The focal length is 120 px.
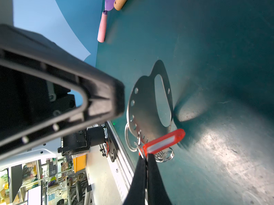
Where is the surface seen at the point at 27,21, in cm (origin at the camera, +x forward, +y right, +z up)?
(43.7, -40.8, 28.2)

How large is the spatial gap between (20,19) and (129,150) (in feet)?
1.897

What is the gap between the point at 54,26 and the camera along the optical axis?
47.3cm

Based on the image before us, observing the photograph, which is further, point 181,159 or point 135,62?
point 135,62

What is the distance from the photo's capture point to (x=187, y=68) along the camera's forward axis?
0.550 ft

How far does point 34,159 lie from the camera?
31.9 centimetres

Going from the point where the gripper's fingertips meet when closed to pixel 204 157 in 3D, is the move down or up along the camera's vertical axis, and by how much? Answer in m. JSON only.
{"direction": "down", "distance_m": 0.027}

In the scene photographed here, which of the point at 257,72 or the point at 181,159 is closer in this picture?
the point at 257,72

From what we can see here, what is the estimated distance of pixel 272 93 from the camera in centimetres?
9.8

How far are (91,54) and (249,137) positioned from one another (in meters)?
0.636

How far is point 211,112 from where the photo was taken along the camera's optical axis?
0.472 feet

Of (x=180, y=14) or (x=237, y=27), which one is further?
(x=180, y=14)

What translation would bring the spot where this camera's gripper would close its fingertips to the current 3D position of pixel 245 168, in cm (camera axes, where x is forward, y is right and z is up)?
(2.3, 11.0, -2.4)

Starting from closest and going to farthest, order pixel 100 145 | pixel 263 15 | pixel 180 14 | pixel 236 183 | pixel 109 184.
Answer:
pixel 263 15 → pixel 236 183 → pixel 180 14 → pixel 109 184 → pixel 100 145

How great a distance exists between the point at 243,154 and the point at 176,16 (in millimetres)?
201

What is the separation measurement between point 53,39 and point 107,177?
0.582m

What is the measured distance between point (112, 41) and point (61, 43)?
0.921 ft

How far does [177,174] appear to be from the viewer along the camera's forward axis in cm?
19.8

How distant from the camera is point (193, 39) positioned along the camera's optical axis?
156mm

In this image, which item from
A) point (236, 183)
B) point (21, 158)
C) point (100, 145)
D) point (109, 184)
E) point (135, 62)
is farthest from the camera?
point (100, 145)

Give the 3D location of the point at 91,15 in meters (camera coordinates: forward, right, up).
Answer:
(0.490, -0.196, 0.355)

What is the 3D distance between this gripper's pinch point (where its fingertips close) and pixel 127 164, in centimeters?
28.3

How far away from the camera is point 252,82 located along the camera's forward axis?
4.26 inches

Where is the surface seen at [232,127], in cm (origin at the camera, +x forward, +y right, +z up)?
(12.6, 11.0, -2.7)

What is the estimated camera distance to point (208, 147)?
0.495ft

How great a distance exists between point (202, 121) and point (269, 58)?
3.63 inches

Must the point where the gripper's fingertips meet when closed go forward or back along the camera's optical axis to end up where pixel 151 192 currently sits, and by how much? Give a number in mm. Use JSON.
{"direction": "back", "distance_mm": 35}
